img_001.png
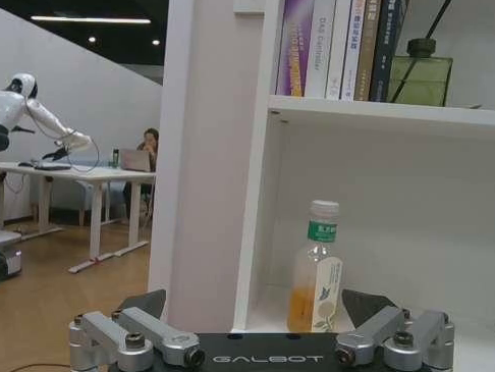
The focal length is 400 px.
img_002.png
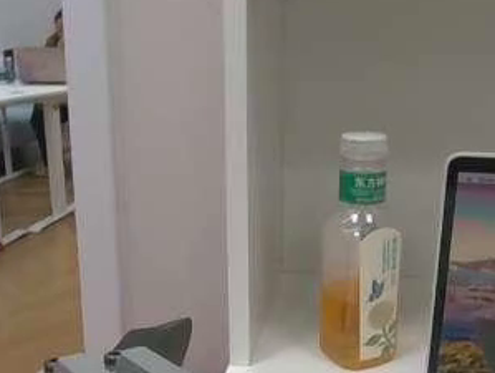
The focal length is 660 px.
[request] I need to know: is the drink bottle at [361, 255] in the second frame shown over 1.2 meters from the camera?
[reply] No
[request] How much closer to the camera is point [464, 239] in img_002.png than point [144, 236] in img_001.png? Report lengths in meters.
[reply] 3.9
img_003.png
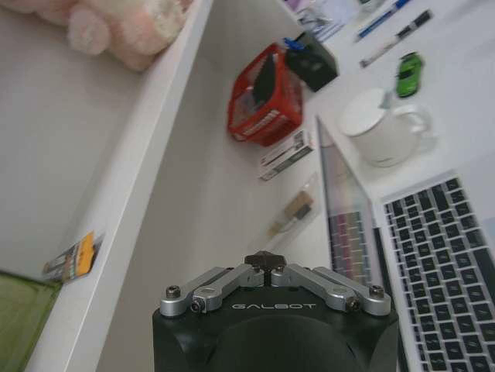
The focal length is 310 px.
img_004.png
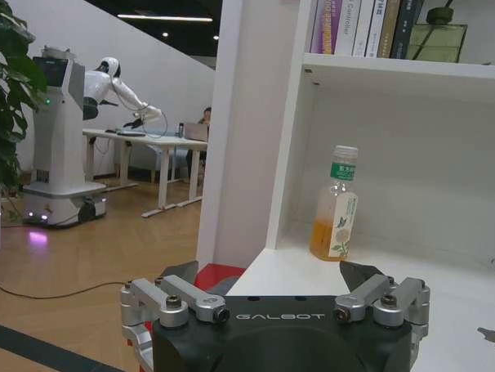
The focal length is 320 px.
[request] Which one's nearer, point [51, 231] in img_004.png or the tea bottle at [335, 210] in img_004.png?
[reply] tea bottle at [335, 210] in img_004.png
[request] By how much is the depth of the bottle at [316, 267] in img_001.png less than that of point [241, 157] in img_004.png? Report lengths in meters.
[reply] 0.3
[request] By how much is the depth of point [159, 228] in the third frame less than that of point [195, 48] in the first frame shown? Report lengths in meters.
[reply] 0.3
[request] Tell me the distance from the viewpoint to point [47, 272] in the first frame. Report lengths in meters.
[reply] 2.9
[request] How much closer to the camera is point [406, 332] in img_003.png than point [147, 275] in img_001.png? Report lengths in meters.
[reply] 2.7
